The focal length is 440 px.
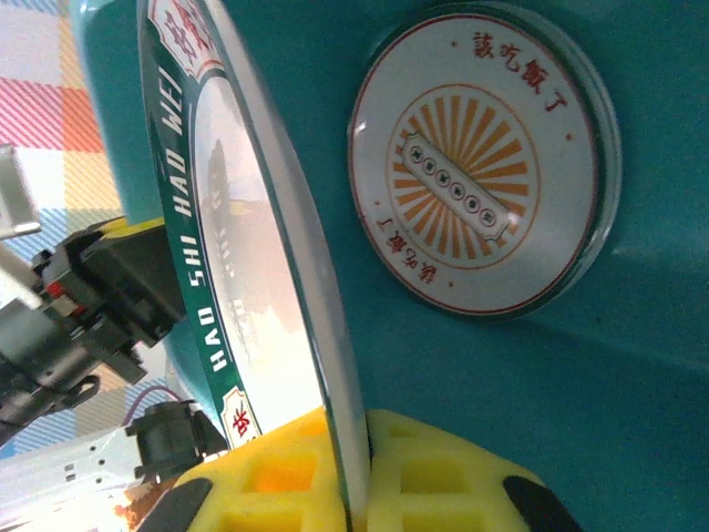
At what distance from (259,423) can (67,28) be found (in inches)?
25.79

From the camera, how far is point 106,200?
689mm

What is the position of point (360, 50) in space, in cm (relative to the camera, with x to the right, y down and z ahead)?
(0.7, -13.6, 27.2)

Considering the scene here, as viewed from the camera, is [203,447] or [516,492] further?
[203,447]

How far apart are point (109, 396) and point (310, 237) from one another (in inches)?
35.10

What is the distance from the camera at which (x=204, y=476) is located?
0.07 meters

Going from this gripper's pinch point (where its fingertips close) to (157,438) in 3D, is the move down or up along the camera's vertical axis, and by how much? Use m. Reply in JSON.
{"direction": "down", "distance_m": 0.168}

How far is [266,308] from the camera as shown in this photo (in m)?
0.17

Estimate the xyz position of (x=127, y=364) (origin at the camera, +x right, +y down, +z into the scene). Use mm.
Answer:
(-118, 51, 230)

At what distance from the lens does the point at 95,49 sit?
20.1 cm

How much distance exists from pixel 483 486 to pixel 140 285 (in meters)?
0.22

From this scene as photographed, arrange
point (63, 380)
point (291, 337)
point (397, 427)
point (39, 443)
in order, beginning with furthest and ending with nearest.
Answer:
1. point (39, 443)
2. point (63, 380)
3. point (291, 337)
4. point (397, 427)

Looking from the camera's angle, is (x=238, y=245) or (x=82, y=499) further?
(x=82, y=499)

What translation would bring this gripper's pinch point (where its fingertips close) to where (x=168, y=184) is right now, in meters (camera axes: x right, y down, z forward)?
(-0.072, -0.067, 0.076)

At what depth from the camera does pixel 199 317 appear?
19.5cm

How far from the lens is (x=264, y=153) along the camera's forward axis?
65 mm

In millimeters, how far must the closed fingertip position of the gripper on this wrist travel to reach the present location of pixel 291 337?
77

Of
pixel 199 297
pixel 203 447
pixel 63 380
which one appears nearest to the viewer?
pixel 199 297

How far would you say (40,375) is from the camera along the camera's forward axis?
9.04 inches

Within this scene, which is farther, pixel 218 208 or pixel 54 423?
pixel 54 423

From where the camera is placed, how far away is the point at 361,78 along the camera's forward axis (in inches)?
11.09

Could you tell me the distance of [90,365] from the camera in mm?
245

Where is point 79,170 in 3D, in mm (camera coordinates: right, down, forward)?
(-407, -147, 650)

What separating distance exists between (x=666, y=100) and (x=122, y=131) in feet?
0.88

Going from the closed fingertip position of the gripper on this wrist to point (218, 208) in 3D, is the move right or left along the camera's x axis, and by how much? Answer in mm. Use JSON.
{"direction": "left", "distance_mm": 53}

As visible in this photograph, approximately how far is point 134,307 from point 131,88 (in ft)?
0.38

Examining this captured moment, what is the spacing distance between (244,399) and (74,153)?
61.7 cm
